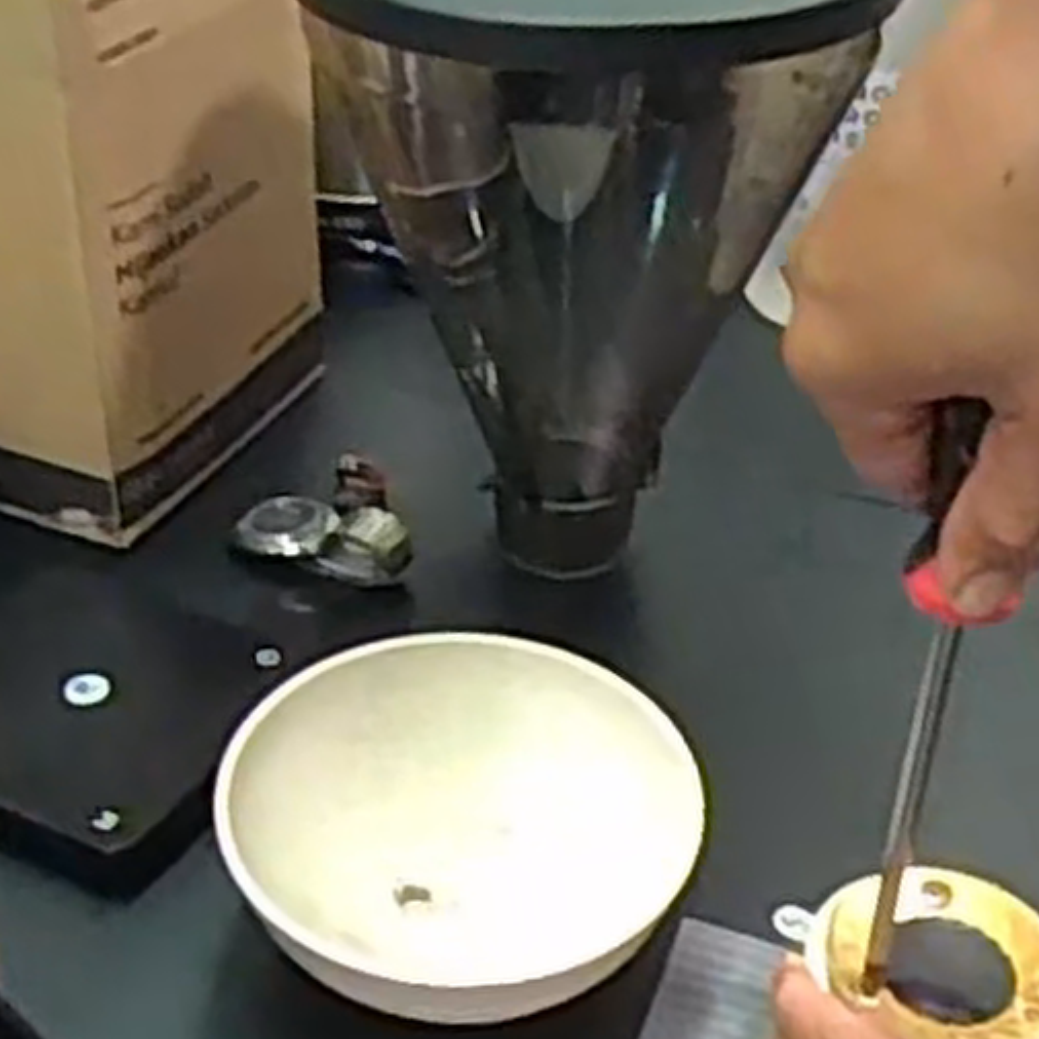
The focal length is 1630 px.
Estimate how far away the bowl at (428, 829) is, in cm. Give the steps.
Endpoints: (213, 829), (707, 829)
Physical size ≈ 15.2 cm
Apparent size = 707 - 213 = 494 px
Distance = focal length · physical size / apparent size = 1630 · 15.2 / 494 = 50.2 cm
